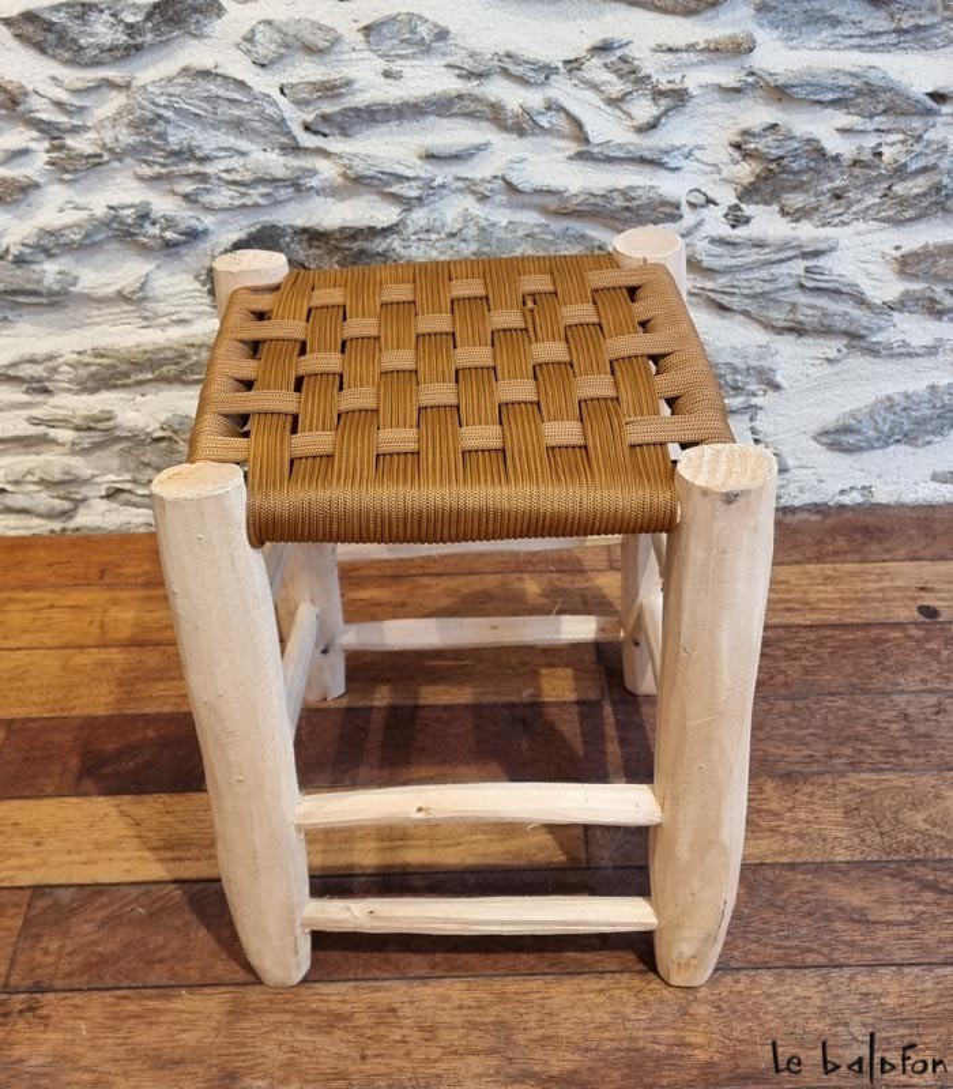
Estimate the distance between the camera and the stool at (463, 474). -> about 104.2 centimeters
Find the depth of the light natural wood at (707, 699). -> about 106.7 centimeters
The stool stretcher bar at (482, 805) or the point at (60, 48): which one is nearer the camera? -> the stool stretcher bar at (482, 805)
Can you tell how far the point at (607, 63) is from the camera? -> about 142.6 centimeters
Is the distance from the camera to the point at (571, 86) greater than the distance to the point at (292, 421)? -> yes
